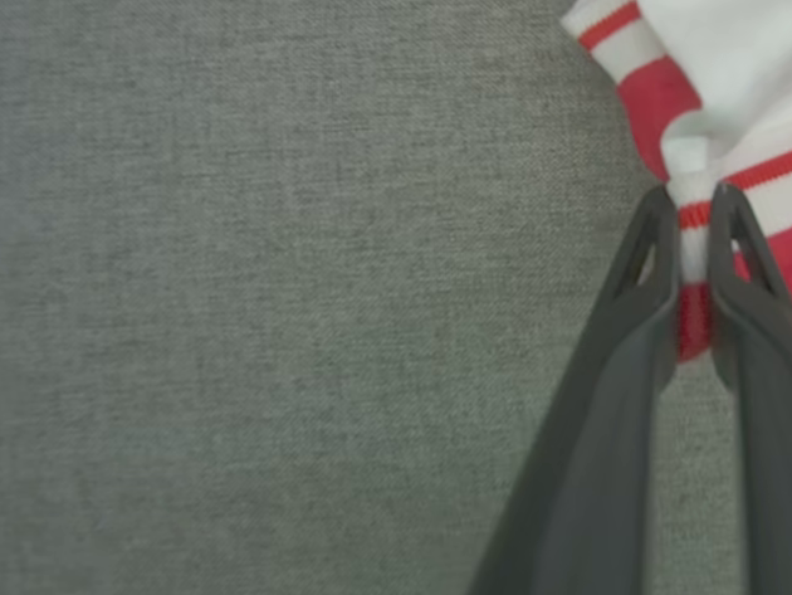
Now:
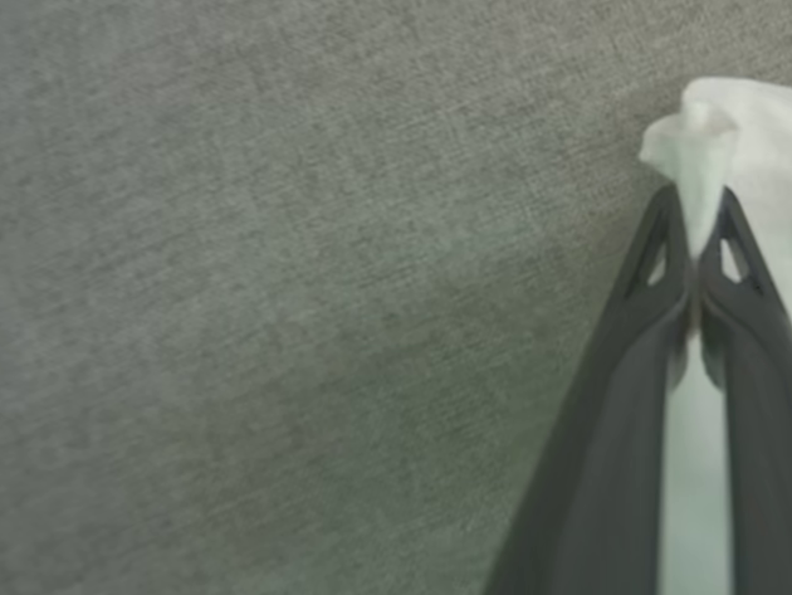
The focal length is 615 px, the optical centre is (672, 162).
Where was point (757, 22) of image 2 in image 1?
out of view
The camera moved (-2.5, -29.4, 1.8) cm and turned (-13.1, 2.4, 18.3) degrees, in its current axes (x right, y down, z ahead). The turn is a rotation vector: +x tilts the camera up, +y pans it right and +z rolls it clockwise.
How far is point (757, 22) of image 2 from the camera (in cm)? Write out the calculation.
In image 1: out of view, so can't triangulate
Depth ≈ 11.4 cm
